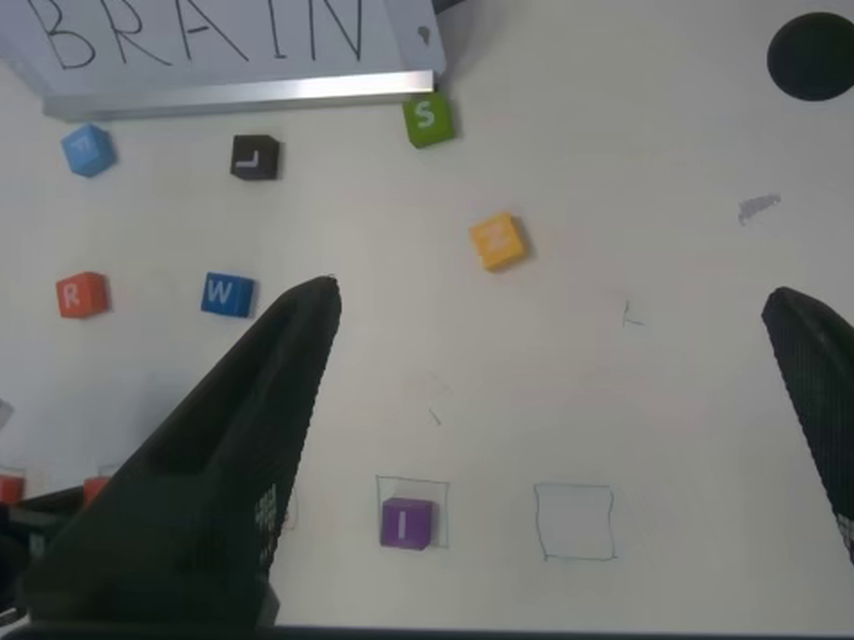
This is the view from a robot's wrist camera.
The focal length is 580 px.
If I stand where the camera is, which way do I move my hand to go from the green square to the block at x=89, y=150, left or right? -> Left.
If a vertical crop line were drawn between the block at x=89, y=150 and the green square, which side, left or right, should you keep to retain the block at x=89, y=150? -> Left.
